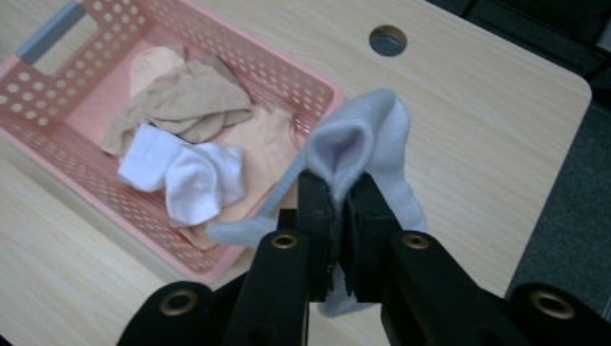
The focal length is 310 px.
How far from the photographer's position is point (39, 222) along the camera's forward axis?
1.119 ft

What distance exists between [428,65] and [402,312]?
38.9 cm

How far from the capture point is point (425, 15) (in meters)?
0.413

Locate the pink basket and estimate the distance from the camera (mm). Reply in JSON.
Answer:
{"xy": [45, 101], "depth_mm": 341}

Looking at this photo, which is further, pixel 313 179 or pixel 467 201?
pixel 467 201

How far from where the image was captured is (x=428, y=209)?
34.4cm

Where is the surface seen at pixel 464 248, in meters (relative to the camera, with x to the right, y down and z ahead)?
(0.170, 0.081, 0.332)

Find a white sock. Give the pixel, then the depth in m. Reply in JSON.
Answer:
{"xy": [182, 176], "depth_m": 0.296}

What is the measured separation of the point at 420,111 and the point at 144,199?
0.333 metres

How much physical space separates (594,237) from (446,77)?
3.213 feet

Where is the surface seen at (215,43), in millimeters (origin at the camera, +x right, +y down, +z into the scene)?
(-102, -147, 357)

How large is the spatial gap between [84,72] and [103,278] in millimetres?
234

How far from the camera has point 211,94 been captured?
13.80 inches

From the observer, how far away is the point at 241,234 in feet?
0.539

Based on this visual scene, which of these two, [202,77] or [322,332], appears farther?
[202,77]

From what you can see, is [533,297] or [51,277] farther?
[51,277]

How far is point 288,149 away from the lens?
35.2 centimetres

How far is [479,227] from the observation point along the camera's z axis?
0.339m

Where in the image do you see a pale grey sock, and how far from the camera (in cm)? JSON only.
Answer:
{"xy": [363, 137], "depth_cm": 9.4}

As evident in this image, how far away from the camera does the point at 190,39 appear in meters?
0.386
